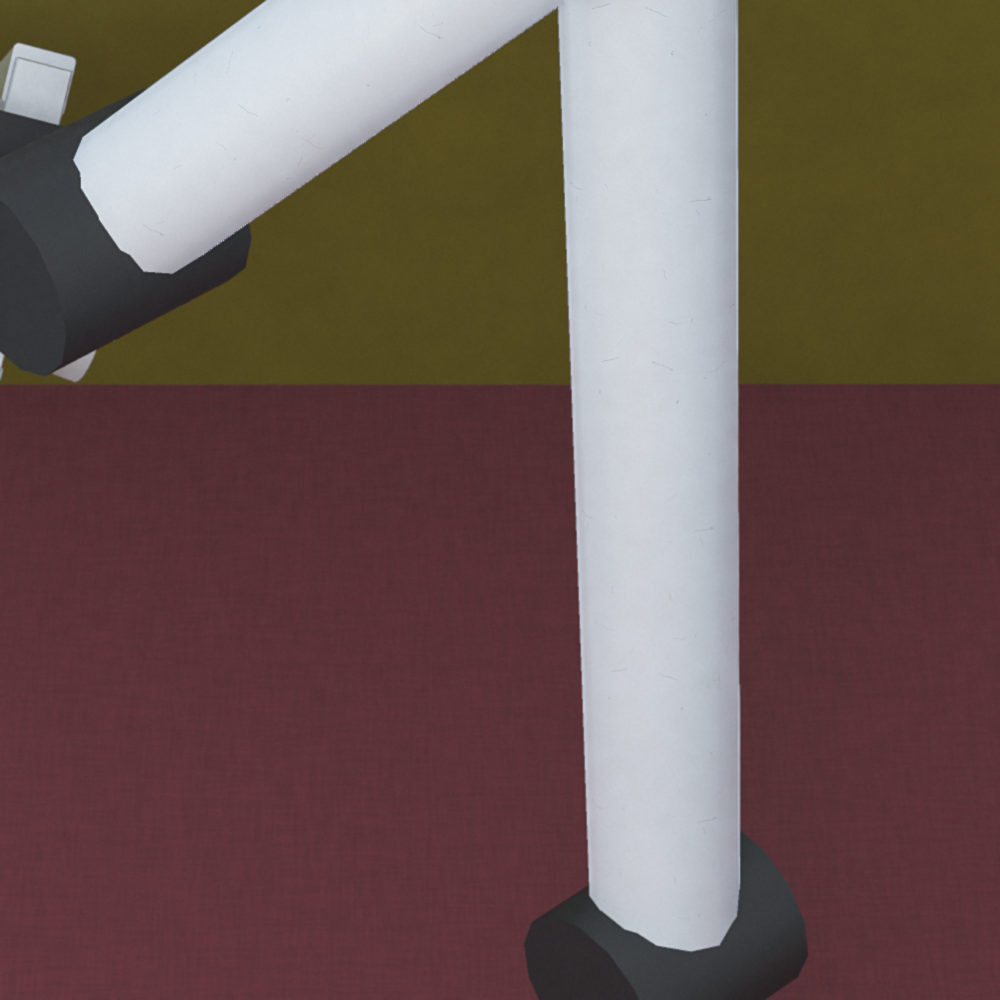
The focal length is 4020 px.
Estimate the distance between the camera and the spot at pixel x=710, y=229. A rough figure will do.
109 cm from the camera.

Depth of the spot at pixel x=614, y=23 from the viewer? A rough figure will do.
Approximately 105 cm.

Check whether the distance from the camera to the spot at pixel x=322, y=135 exceeds 51 cm. Answer yes or no.
yes

Would you say the spot at pixel x=51, y=328 or the spot at pixel x=814, y=941 is farther from the camera?
The spot at pixel x=814, y=941 lies farther out.

Is the spot at pixel x=507, y=60 nearer to the point the photo was taken from than the spot at pixel x=183, y=261? Answer yes or no.
no

